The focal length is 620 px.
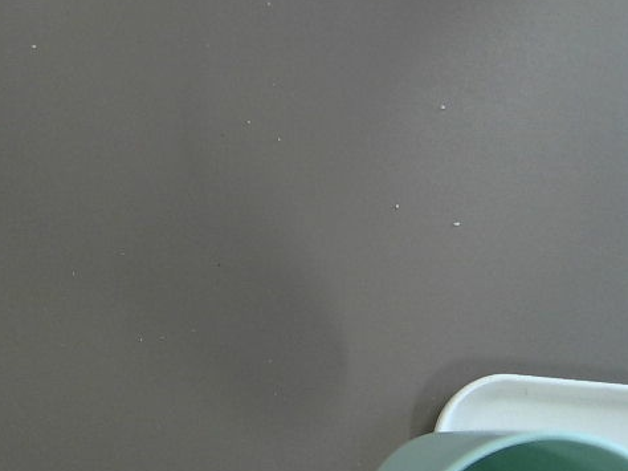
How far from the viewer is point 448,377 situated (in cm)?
29.2

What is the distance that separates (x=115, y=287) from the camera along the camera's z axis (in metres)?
0.284

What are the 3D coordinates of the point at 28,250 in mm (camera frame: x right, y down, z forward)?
(-130, 7, 283)

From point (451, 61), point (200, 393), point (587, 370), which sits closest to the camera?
point (200, 393)

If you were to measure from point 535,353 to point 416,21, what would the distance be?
0.181m

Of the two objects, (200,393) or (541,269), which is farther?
(541,269)

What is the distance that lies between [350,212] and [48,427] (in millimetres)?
167

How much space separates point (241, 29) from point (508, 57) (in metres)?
0.141

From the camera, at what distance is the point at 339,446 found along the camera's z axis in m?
0.281

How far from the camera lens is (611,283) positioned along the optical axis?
30.9 cm

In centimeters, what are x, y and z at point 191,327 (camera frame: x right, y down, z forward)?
(-5.6, 4.2, 28.4)

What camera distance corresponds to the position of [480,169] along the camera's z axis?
314 millimetres

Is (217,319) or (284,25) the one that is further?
(284,25)

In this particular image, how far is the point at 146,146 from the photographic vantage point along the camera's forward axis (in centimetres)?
29.8

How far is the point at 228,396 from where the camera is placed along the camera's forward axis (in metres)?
0.280

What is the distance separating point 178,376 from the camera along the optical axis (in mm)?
280

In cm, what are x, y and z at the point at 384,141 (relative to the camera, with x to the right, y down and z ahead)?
(3.6, -4.8, 31.1)

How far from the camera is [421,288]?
29.9 cm

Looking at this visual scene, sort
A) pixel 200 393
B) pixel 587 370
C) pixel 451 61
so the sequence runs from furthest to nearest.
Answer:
1. pixel 451 61
2. pixel 587 370
3. pixel 200 393

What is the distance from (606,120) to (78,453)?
30.7cm

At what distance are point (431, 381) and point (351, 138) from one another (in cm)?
12.5

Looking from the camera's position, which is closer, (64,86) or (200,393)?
(200,393)

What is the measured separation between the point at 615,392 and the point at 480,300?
77 millimetres
